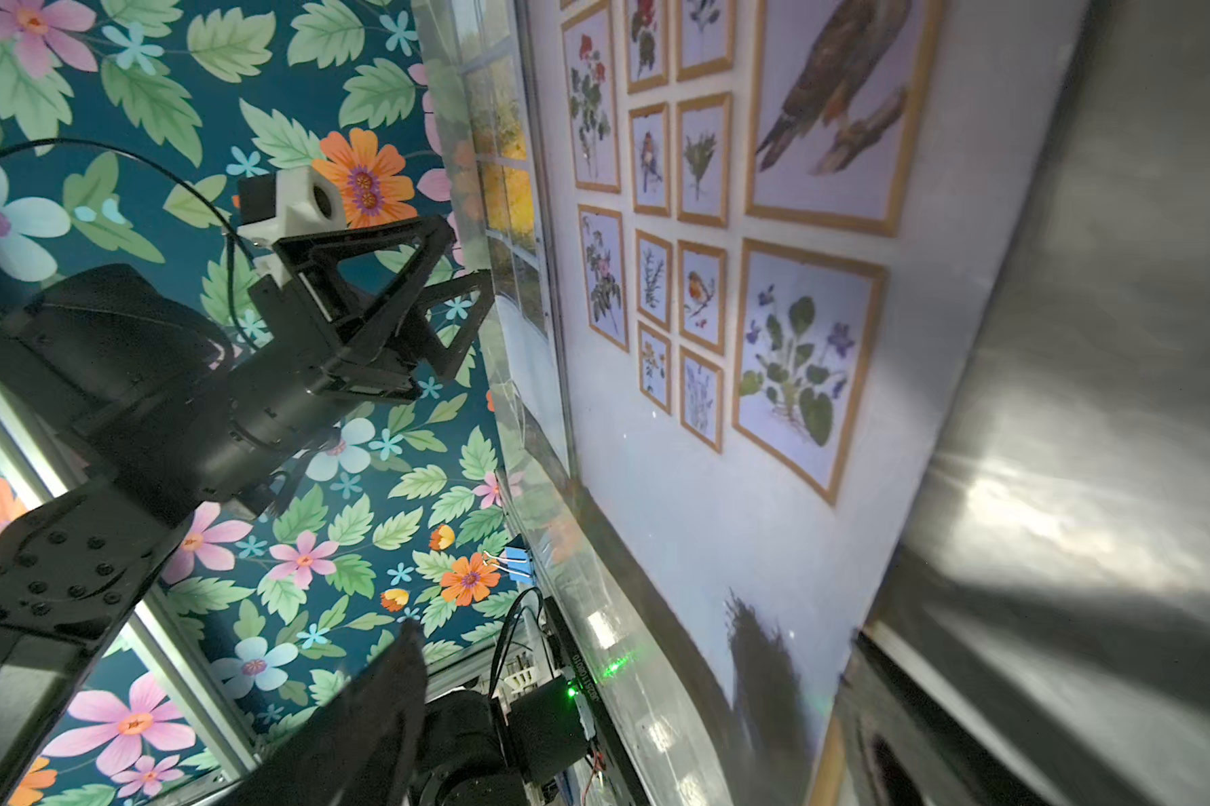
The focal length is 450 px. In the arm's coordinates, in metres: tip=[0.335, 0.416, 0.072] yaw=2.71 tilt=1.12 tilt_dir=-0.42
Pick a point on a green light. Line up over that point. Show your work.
Green light: pixel (572, 690)
Spot straight below the gripper: (802, 563)
Error right in the picture ~ -0.181 m
Error up in the picture ~ -0.310 m
Picture right, in the arm's axes = (cos(yaw), sin(yaw)) = (cos(2.71), sin(2.71)) = (-0.908, 0.418)
Picture up, in the arm's axes = (-sin(yaw), cos(yaw)) = (-0.418, -0.908)
Move = error right * picture right + error up * picture up = -0.181 * (-0.908, 0.418) + (-0.310) * (-0.418, -0.908) = (0.294, 0.206) m
New position = tip + move = (0.335, 0.416) + (0.294, 0.206) = (0.629, 0.622) m
Distance to move = sqrt(0.294**2 + 0.206**2) = 0.359 m
Lined up to begin with (within 0.02 m)? 0.359 >= 0.02, so no
